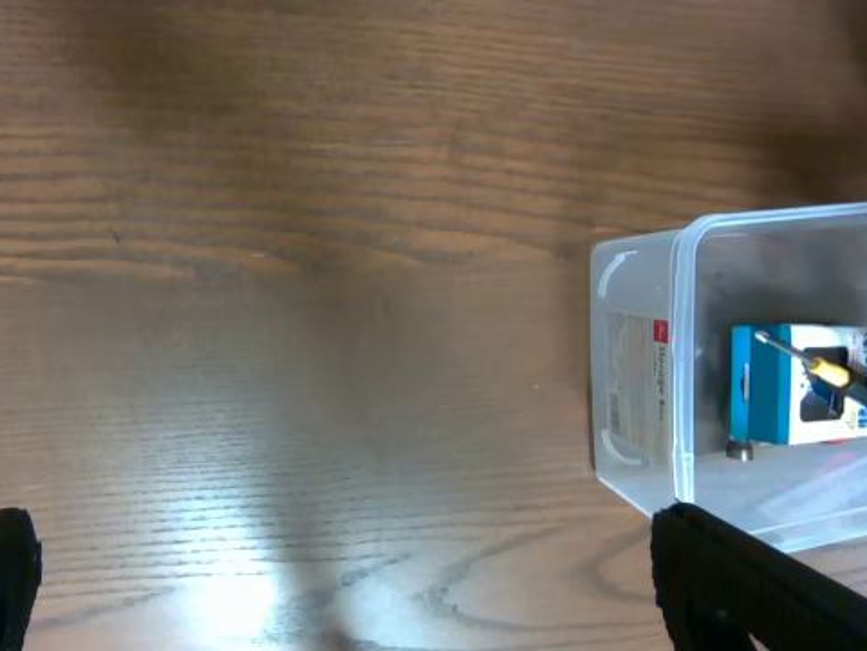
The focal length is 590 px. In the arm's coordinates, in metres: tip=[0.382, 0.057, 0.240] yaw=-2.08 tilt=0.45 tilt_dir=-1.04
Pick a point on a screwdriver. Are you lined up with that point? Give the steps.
Screwdriver: at (851, 378)
Going straight down, the gripper lands at: (263, 354)
Offset right in the picture ≈ 0.375 m
Offset up in the picture ≈ -0.017 m
Picture right, in the arm's axes = (cos(yaw), sin(yaw)) = (cos(-2.08), sin(-2.08)) = (-0.487, -0.873)
Picture up, in the arm's axes = (-sin(yaw), cos(yaw)) = (0.873, -0.487)
Move = offset right · picture right + offset up · picture up = 0.375 · (-0.487, -0.873) + (-0.017) · (0.873, -0.487) = (-0.197, -0.319) m
New position = tip + move = (0.382, 0.057) + (-0.197, -0.319) = (0.185, -0.262) m
Length of the move = √((-0.197)² + (-0.319)²) = 0.375 m
Lined up (within 0.02 m)? 0.375 ≥ 0.02, so no
